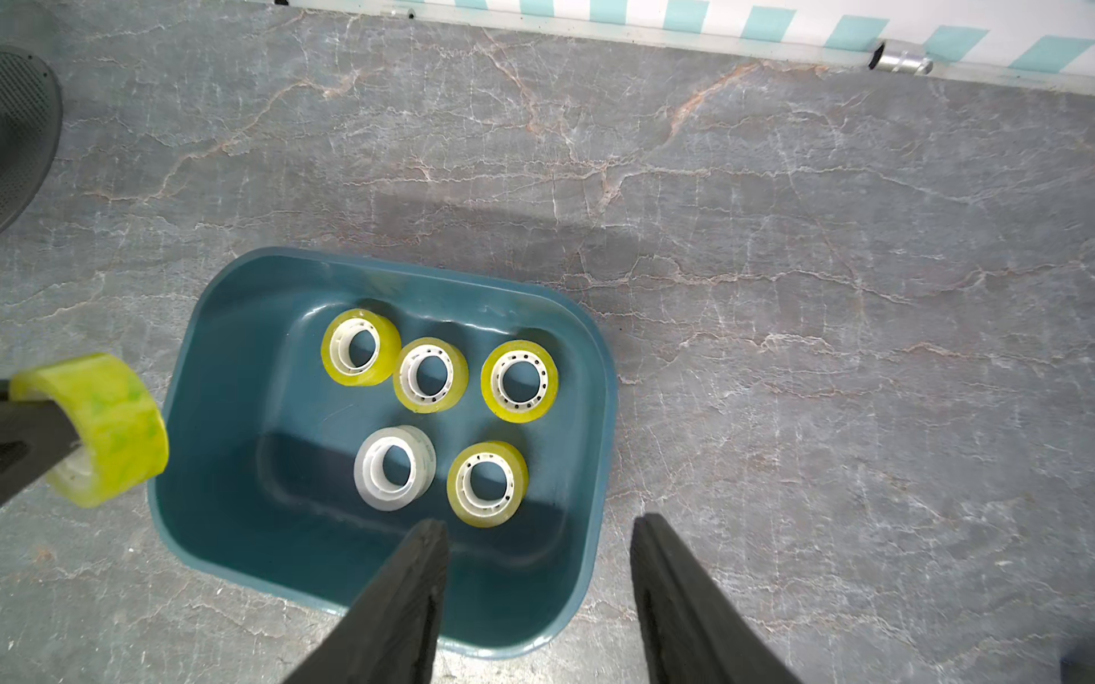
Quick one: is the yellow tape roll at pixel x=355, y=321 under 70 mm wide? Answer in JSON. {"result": true}
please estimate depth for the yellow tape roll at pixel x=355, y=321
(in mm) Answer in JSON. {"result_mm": 256}
